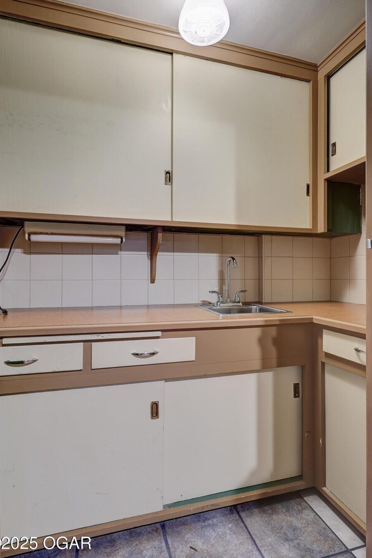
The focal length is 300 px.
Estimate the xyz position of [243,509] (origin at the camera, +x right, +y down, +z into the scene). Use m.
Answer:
(0.27, 1.08, 1.44)

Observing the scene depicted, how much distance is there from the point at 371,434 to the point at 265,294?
116cm

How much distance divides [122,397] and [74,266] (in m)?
0.78

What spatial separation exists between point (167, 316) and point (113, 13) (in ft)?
4.76

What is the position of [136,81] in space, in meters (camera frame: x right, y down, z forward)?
(-0.25, -0.98, 1.47)

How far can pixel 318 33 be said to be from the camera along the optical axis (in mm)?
1503

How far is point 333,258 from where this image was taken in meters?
2.09

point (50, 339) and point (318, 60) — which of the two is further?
point (318, 60)

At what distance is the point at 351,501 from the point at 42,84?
2288 millimetres

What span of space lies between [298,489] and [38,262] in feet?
5.75

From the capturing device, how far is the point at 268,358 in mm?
1431

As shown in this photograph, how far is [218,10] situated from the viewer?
1154 millimetres

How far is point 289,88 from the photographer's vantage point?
1.71 meters

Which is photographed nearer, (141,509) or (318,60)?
(141,509)

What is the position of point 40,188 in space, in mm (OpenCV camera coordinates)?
(-671, -418, 1380)

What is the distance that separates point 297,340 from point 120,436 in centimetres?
92

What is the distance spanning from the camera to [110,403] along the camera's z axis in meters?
1.25

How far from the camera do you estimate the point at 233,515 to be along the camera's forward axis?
1407 mm

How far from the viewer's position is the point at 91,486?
1228 millimetres

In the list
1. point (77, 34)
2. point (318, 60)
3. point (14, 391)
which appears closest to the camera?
point (14, 391)

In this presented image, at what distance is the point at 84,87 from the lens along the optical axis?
141 centimetres

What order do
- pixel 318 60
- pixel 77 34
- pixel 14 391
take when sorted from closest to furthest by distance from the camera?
pixel 14 391
pixel 77 34
pixel 318 60
